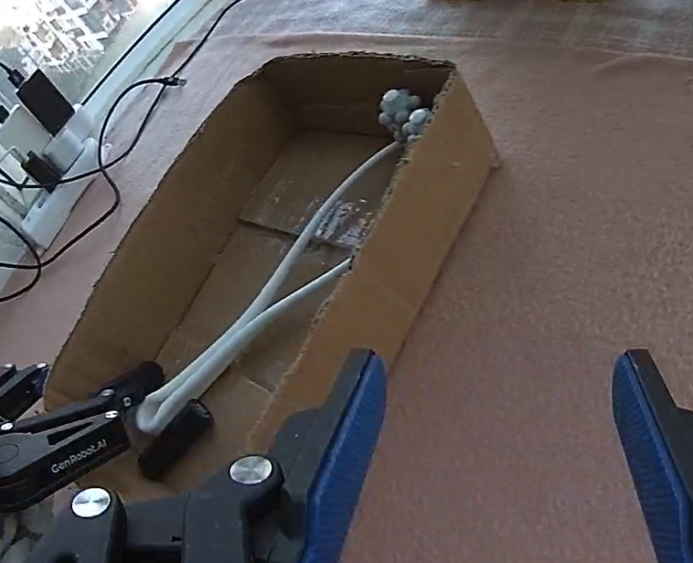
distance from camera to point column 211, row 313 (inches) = 13.5
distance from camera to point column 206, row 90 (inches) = 20.4
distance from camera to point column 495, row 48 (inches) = 13.2
